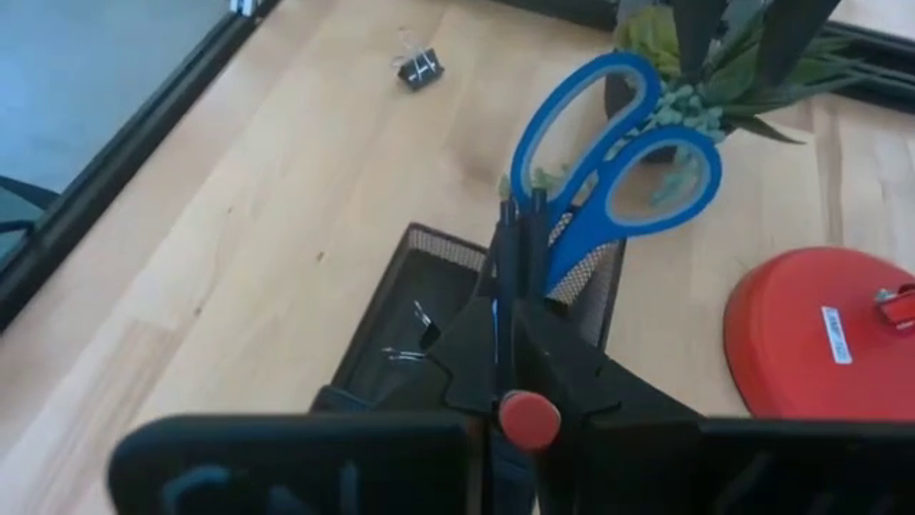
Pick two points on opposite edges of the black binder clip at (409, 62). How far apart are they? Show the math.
Actual size ≈ 2.9 cm
Edge pixels: (397, 75), (423, 49)
Size in pixels = √((423 - 397)² + (75 - 49)²) = 37 px
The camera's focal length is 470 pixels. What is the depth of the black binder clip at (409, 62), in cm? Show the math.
Distance from the camera = focal length × actual size / size in pixels = 470 × 2.9 / 37 = 36.8 cm
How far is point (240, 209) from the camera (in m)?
0.307
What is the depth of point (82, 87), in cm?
142.6
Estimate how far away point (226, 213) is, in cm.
30.5
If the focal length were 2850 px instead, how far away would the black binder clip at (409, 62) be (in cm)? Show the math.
Distance from the camera = focal length × actual size / size in pixels = 2850 × 2.9 / 37 = 223.4 cm
